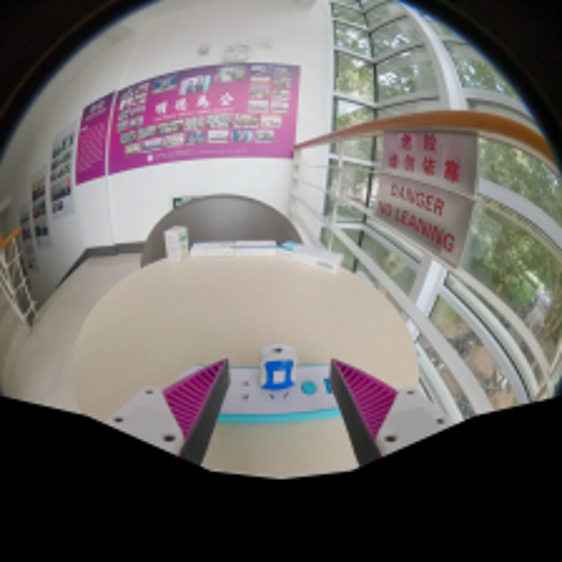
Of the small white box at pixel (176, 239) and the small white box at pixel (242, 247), the small white box at pixel (242, 247) is less tall.
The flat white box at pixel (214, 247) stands 2.1 cm high.
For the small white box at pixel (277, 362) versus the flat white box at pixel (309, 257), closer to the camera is the small white box.
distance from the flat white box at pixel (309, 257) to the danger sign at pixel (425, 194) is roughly 34.1 cm
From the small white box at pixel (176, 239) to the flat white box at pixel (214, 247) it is 10.1 cm.
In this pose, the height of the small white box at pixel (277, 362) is 7.9 cm.
